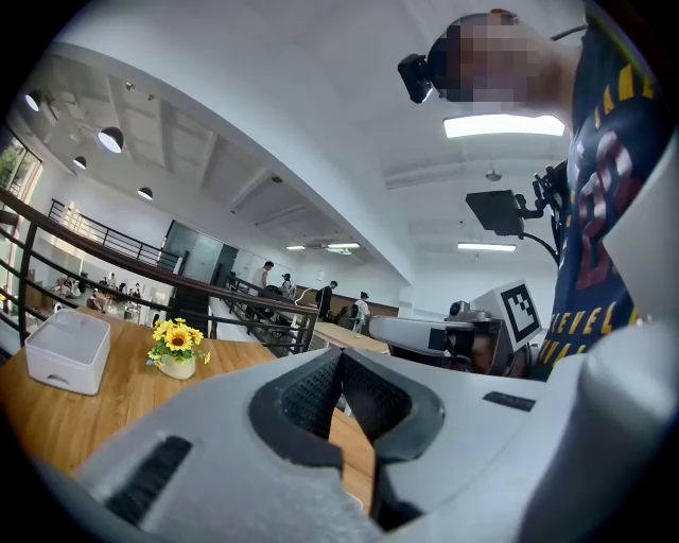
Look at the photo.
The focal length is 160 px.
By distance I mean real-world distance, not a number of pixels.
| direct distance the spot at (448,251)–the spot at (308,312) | 13.9 feet |
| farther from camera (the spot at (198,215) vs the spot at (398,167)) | The spot at (198,215) |
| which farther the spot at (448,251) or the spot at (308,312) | The spot at (448,251) |
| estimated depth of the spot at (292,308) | 4.9 feet |
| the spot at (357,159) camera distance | 6.8 feet |
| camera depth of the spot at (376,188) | 8.3 feet |
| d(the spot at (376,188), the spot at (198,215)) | 20.0 feet |
